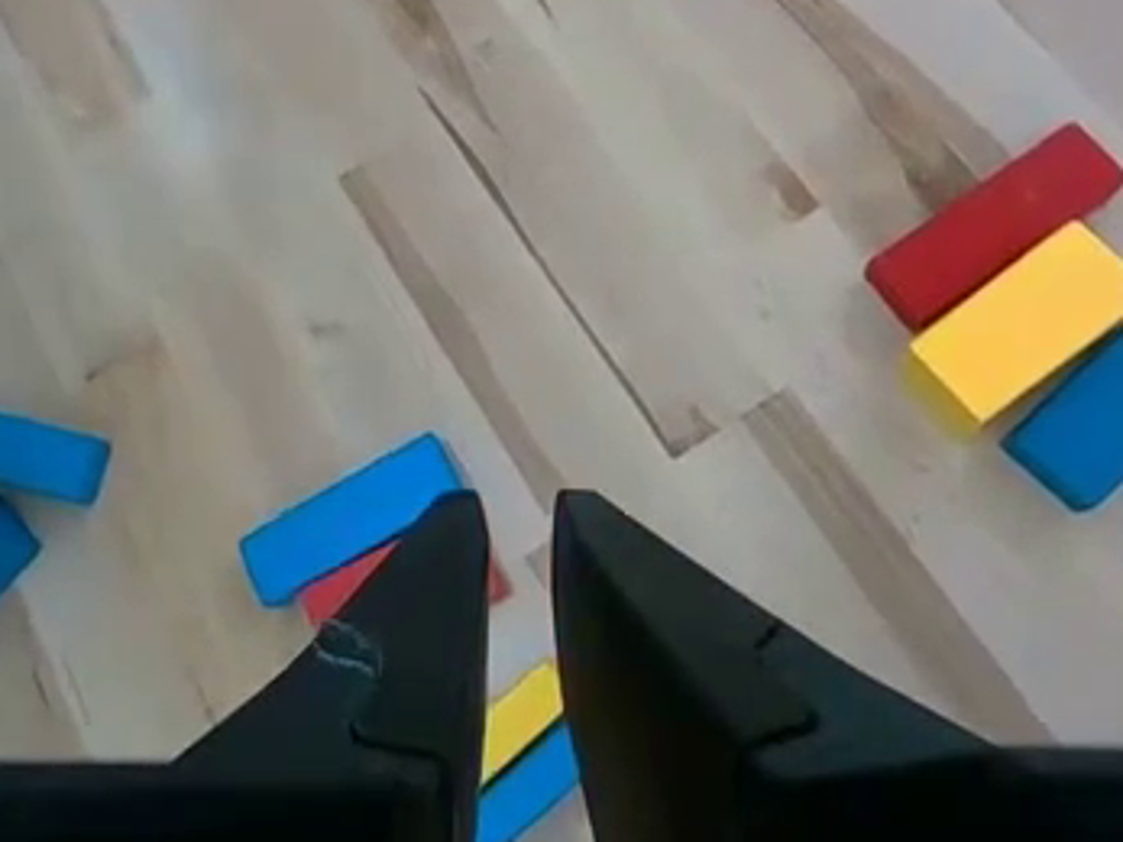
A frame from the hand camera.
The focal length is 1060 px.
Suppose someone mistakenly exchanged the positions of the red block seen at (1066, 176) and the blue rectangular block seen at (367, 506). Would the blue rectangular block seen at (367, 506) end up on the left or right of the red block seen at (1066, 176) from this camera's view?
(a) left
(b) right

b

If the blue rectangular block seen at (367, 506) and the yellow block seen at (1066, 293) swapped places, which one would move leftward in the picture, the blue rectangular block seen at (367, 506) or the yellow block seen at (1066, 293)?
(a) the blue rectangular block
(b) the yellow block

b

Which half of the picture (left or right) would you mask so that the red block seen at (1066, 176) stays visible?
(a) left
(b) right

a

